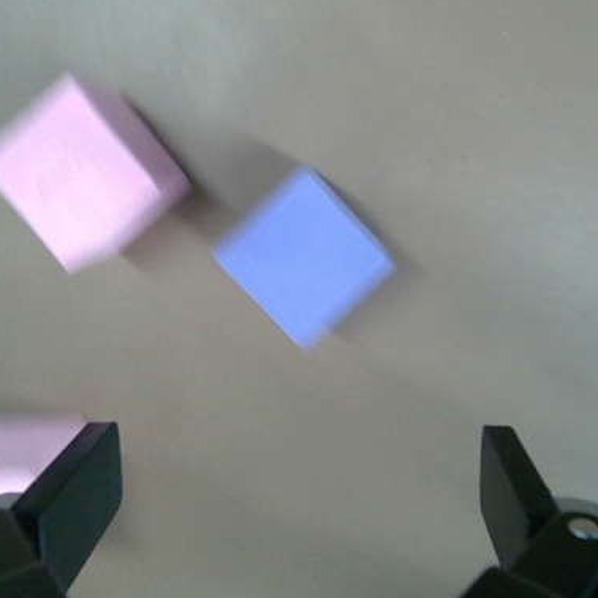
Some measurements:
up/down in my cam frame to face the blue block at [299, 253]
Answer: Shift up, then it points at the blue block at [299, 253].
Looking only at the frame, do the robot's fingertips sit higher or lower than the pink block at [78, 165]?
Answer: In the frame, the robot's fingertips appear lower than the pink block at [78, 165].
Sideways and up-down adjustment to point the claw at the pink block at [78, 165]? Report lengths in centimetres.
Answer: Move the gripper 11.1 cm left and 8.1 cm up.
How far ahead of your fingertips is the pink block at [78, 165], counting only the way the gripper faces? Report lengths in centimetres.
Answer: Roughly 12.6 cm ahead of the tips.
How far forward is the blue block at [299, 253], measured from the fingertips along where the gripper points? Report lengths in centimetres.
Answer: About 12.7 cm along the axis.
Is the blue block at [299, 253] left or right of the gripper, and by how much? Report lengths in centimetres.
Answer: About 0.8 cm left, I think.
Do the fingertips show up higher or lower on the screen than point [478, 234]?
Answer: In the frame, the fingertips appear lower than point [478, 234].
